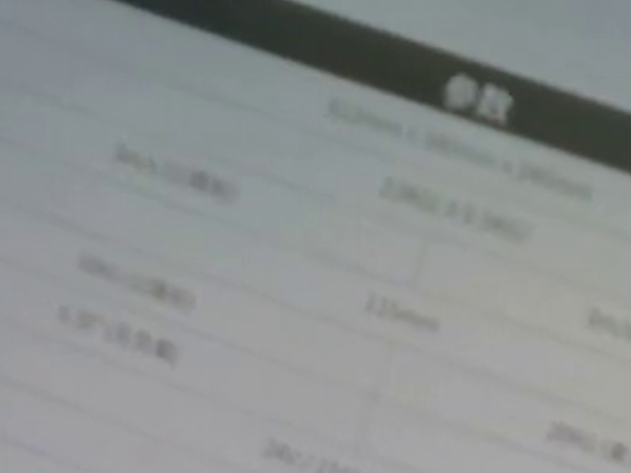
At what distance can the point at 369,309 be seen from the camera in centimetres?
19.5

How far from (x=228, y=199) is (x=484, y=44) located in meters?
0.04

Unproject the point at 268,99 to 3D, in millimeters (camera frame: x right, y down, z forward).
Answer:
(-6, -19, 198)

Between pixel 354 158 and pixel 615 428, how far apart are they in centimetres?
4.9

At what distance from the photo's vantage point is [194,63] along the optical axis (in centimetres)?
20.1

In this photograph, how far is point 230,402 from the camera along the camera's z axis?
0.660 feet

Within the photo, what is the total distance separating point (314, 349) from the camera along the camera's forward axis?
0.20 meters

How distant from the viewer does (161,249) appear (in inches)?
8.02

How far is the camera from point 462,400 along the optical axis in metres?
0.19

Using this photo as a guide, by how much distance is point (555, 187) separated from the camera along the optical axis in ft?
0.61

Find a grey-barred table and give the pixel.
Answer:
[457,94]

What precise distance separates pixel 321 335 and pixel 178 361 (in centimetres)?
2.1

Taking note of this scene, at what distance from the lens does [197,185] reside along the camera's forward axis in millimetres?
202

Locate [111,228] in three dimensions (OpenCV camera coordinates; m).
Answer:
(-0.028, -0.001, 0.206)

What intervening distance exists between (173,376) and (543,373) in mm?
52
